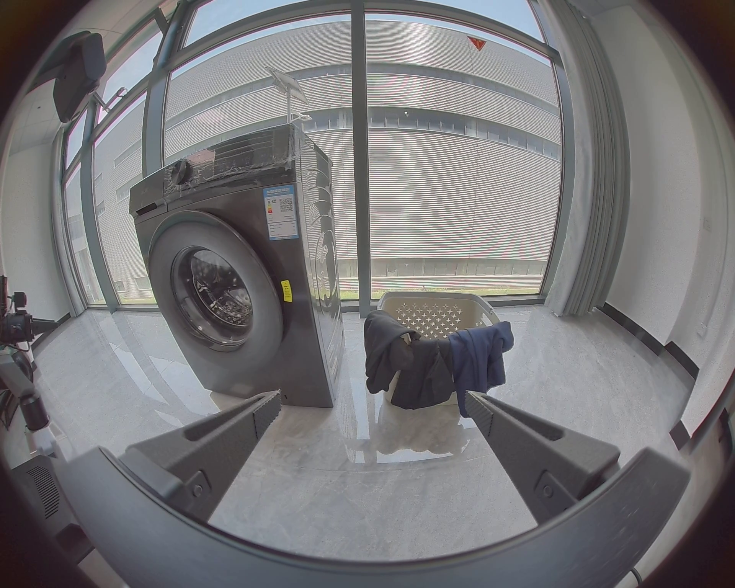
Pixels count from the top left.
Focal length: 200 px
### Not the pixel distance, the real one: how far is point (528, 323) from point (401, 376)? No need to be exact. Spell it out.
Forty-four inches

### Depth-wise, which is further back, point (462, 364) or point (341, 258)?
Point (341, 258)

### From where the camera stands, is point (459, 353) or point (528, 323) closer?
Point (459, 353)

